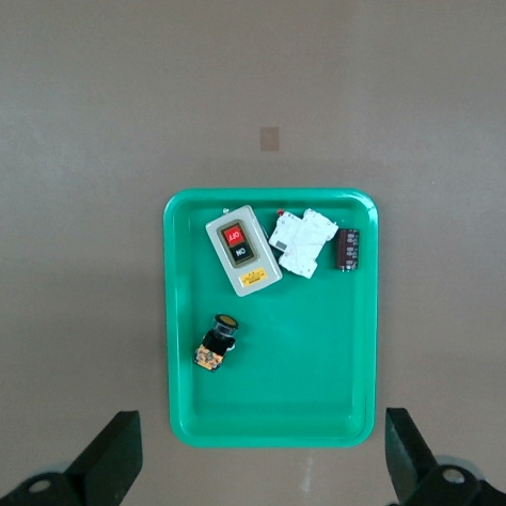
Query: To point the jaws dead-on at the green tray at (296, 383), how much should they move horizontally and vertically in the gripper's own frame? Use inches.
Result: The alignment correction needed for the green tray at (296, 383) in the gripper's own frame is 0.6 inches to the right and 5.4 inches down.
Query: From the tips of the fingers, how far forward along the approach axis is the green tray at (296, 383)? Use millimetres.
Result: Something like 379 millimetres.
